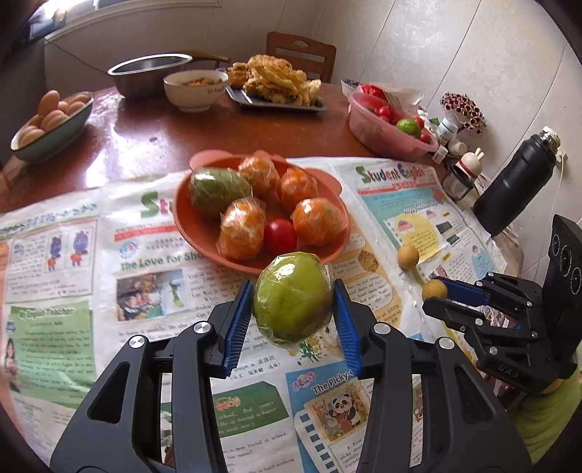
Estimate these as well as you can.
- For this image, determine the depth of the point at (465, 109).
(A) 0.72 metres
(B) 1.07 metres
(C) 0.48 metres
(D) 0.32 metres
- (C)
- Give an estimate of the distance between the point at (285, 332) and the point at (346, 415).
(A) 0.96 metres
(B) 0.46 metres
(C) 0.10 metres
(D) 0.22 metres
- (C)
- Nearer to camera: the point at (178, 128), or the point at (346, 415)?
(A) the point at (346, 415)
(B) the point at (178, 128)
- (A)
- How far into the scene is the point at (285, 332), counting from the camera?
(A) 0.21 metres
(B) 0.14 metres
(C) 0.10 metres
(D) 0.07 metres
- (C)
